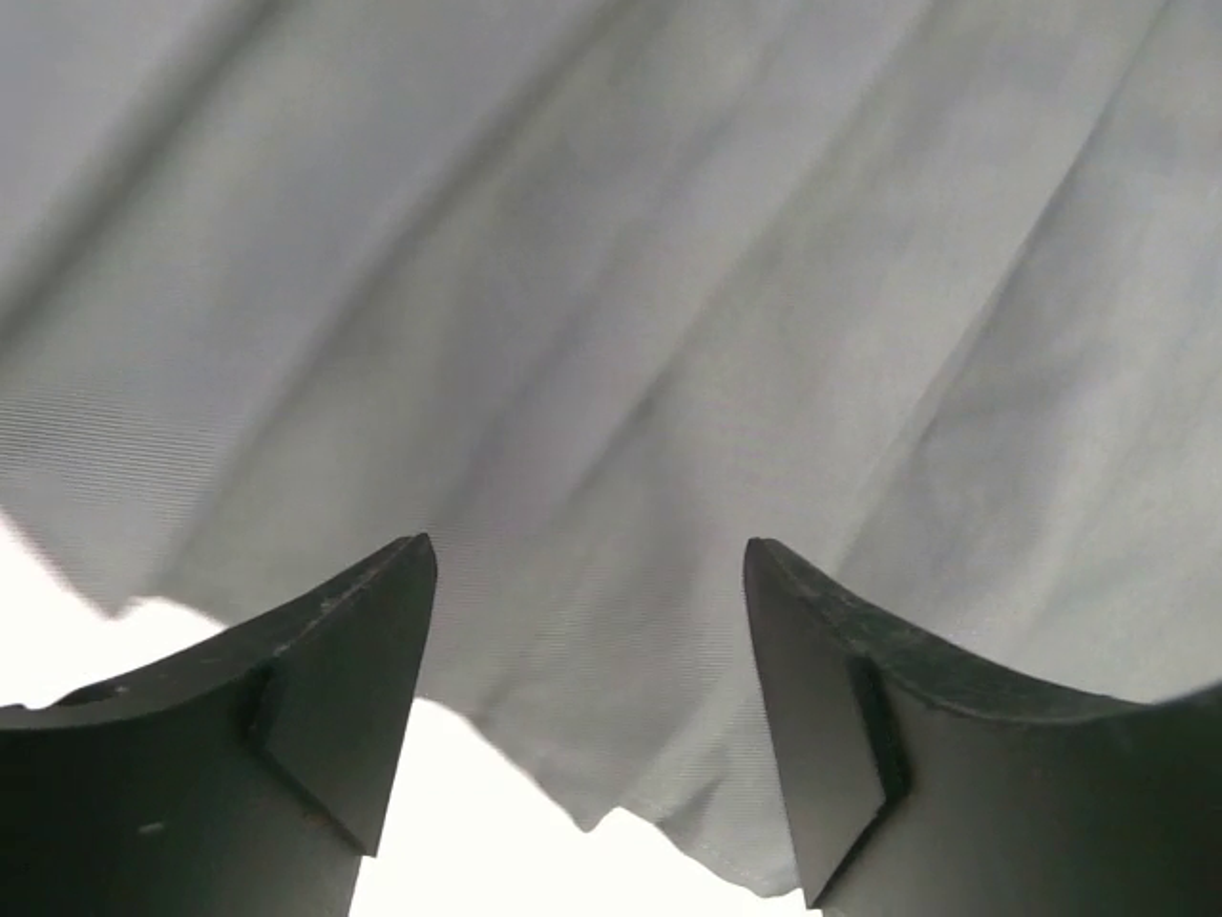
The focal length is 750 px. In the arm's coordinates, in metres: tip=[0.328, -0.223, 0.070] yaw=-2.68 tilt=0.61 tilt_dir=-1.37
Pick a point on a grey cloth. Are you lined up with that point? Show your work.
Grey cloth: pixel (600, 295)
Spot straight below the gripper: (560, 472)
Gap right in the image: about 0.012 m
Gap up in the image: about 0.046 m
Image right, in the arm's axes = (cos(yaw), sin(yaw)) = (cos(-2.68), sin(-2.68)) = (-0.895, -0.445)
Image up, in the arm's axes = (-sin(yaw), cos(yaw)) = (0.445, -0.895)
Move = gap right * image right + gap up * image up = 0.012 * (-0.895, -0.445) + 0.046 * (0.445, -0.895) = (0.010, -0.047) m
Goal = tip + move = (0.328, -0.223) + (0.010, -0.047) = (0.338, -0.270) m
Distance to move = sqrt(0.010^2 + (-0.047)^2) = 0.048 m
Lined up (within 0.02 m)? 0.048 >= 0.02, so no
